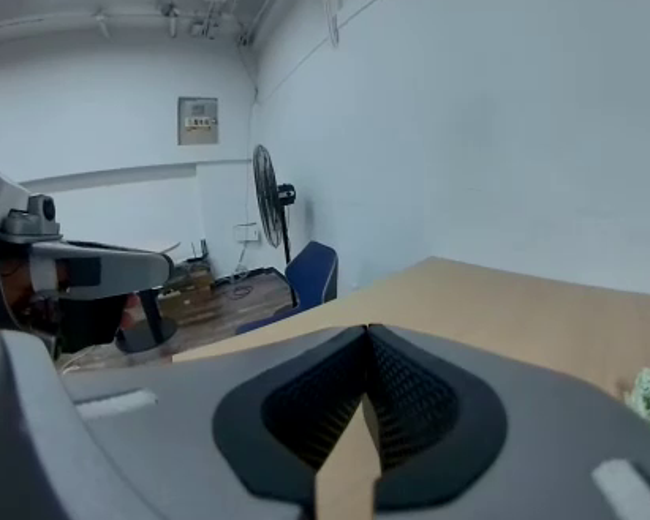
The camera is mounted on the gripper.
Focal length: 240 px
### What's the camera depth reading for the spot at pixel 552,84? I need it in centimetres.
Roughly 39 cm.

### What's the camera depth reading for the small wall plaque @ 195,120? I need it in centimetres.
Roughly 230 cm.

### What's the camera depth reading for the spot at pixel 277,299? I need it in centimetres.
Roughly 245 cm.

